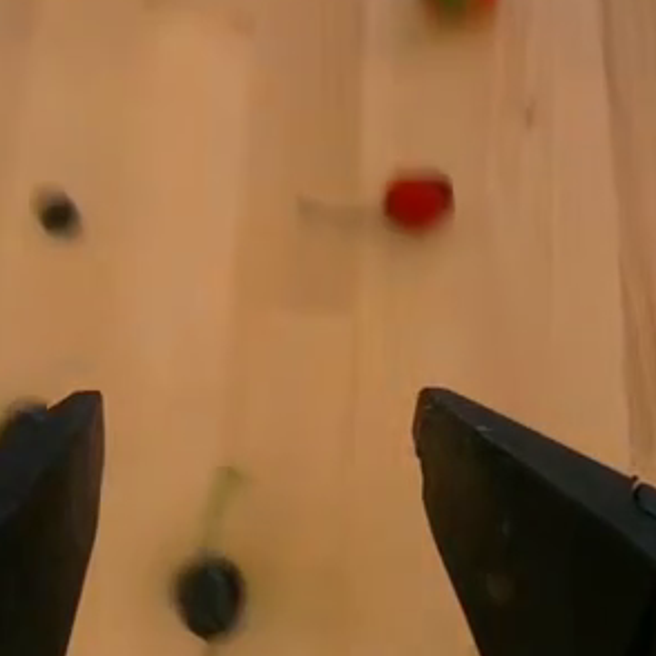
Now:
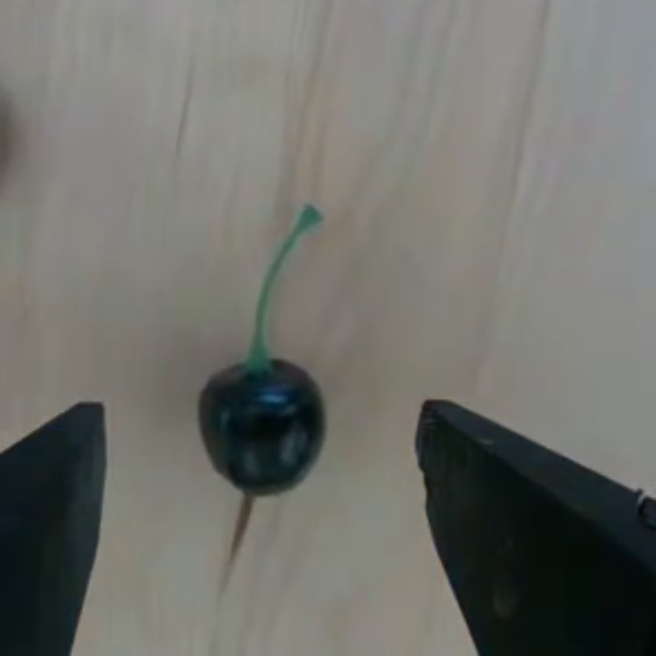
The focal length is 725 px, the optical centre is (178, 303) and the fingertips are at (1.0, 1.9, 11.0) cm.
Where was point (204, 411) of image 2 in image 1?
[175, 588]
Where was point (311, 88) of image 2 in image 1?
[231, 404]
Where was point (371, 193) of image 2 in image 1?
[266, 457]
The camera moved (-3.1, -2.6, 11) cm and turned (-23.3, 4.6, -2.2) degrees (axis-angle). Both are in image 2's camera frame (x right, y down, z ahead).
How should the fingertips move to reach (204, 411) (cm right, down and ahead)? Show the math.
Match in image 1: (175, 588)
Lens distortion: small
Without the rotation = (175, 588) rotated by (23.3, -4.6, 2.2) degrees = (113, 279)
Shift in y = 279 - 411 = -132 px
Pixels from centre = 279 - 303 = -24 px
Depth = (focal length · move down - pixels from centre · move ahead) / shift = (725 · (-2.6) - (-24) · 11) / (-132) = (-1885 - (-264)) / (-132) = -1621 / (-132) = 12.3 cm
Right of the camera = (x - centre x) · depth / focal length = (204 - 178) · 12.3 / 725 = 0.4 cm
Down from the camera = (y - centre y) · depth / focal length = (411 - 303) · 12.3 / 725 = 1.8 cm
From the fingertips = (right, down, depth) - fingertips = (0.4, 1.8, 12.3) - (1.0, 1.9, 11.0) = (-0.6, -0.1, 1.3) cm
If I closed now, would that point be between the fingertips? maybe
